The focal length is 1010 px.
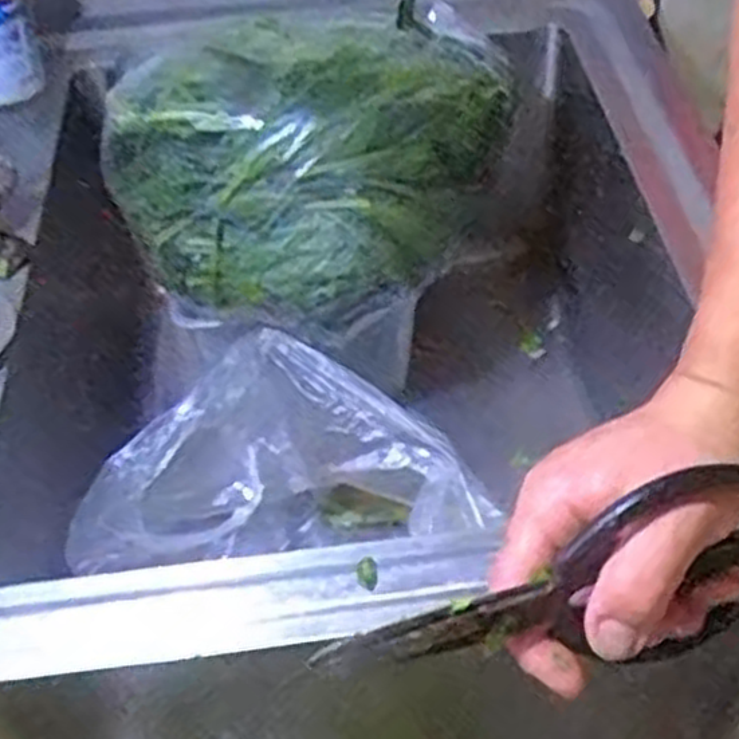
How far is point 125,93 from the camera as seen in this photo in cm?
73.5

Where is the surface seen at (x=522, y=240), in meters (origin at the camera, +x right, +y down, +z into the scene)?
(0.140, -0.118, 0.920)

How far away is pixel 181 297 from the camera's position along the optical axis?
2.590ft

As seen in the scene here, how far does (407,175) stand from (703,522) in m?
0.407

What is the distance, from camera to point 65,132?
0.800m

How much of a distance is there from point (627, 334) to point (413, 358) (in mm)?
233

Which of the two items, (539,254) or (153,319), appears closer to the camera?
(153,319)

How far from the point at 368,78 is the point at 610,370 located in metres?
0.406

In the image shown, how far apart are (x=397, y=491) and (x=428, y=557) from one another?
24.3cm

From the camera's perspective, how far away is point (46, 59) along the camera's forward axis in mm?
839

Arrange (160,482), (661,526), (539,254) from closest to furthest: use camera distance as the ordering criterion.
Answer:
(661,526), (160,482), (539,254)

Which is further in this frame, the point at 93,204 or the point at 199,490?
the point at 93,204

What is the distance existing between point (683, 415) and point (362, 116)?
0.371 metres

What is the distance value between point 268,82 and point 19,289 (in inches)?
8.64

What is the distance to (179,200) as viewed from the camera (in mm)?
740

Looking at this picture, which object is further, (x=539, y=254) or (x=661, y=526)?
(x=539, y=254)

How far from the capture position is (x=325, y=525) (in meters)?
0.820

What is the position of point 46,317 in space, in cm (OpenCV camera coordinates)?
(-22.0, -3.5, 70.9)

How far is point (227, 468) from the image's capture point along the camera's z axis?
0.749 m

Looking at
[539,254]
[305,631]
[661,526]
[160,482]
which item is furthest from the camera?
[539,254]

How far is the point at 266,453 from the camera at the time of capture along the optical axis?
76.3 cm

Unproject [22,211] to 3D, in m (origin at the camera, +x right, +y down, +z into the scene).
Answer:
(-0.232, -0.106, 0.699)

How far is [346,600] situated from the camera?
48.1 cm
